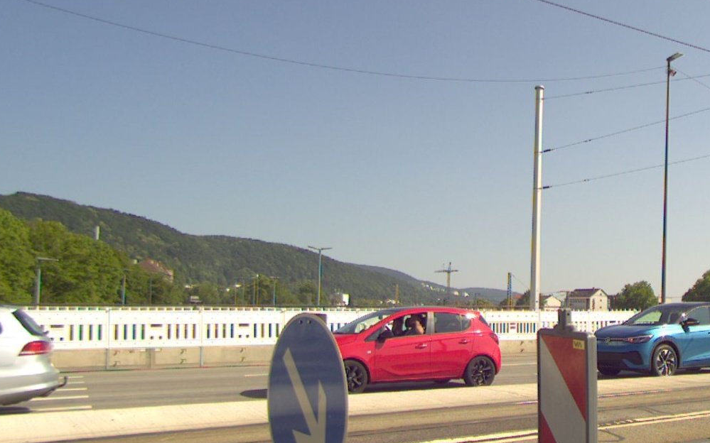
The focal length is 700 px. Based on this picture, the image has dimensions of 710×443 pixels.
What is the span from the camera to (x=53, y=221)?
71.7 m

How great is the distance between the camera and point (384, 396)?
9556 millimetres

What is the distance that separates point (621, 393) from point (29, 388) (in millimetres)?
7876

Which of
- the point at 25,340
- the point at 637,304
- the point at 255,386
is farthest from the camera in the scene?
the point at 637,304

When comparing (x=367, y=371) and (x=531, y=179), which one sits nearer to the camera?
(x=367, y=371)

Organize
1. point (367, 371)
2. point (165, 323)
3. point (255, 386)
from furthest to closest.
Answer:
point (165, 323) > point (255, 386) > point (367, 371)

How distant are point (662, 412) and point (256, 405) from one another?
16.7 feet

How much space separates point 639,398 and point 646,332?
4.99m

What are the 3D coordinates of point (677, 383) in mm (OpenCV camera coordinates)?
(5241, 2507, 10553)

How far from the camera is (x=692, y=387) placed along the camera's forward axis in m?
9.92

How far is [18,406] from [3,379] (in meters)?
0.96

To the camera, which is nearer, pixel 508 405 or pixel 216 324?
pixel 508 405

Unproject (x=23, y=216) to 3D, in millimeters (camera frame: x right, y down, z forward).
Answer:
(-30015, -207, 71941)

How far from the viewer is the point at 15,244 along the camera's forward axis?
65.3m

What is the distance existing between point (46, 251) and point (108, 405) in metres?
65.6

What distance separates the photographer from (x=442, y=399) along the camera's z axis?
917 cm

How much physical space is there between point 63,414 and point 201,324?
10801mm

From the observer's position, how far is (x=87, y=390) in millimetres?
12370

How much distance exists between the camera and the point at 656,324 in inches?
538

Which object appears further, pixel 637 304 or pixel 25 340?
pixel 637 304

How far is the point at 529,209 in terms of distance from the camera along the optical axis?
26570mm

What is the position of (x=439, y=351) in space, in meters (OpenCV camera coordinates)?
(1.49, 2.17, 12.07)

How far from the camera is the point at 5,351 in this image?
9.54 meters
